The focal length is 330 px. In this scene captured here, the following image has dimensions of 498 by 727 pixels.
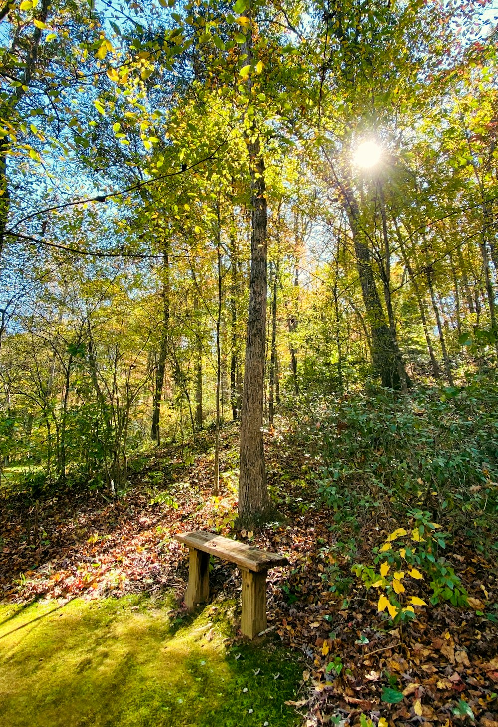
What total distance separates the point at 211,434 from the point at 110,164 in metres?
6.76

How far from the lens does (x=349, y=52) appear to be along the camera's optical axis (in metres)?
3.81

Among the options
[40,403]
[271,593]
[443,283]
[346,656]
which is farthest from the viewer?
[443,283]

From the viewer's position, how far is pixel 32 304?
260 inches

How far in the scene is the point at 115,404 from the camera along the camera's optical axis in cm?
694

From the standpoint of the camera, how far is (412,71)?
13.5 ft

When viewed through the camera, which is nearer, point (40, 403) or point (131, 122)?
point (131, 122)

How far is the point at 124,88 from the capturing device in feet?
9.21

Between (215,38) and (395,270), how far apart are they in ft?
40.7

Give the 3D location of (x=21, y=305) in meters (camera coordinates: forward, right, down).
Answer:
(6.49, -4.49, -1.15)

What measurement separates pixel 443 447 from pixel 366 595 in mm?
1432

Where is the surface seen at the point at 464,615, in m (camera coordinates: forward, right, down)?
(2.46, 1.62, 1.88)

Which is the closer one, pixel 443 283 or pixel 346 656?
pixel 346 656

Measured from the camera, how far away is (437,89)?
4234 mm

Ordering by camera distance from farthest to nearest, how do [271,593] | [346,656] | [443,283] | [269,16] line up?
[443,283]
[269,16]
[271,593]
[346,656]

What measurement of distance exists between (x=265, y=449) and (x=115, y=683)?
4312 mm

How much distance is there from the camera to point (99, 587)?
12.0 ft

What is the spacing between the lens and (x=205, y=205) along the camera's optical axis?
349cm

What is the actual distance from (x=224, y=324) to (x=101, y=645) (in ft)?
21.5

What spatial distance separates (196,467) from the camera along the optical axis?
6.88m

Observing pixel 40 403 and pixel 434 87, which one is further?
pixel 40 403

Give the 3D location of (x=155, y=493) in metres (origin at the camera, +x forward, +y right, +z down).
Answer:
(5.93, -1.70, 2.35)

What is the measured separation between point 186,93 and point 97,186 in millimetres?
4116
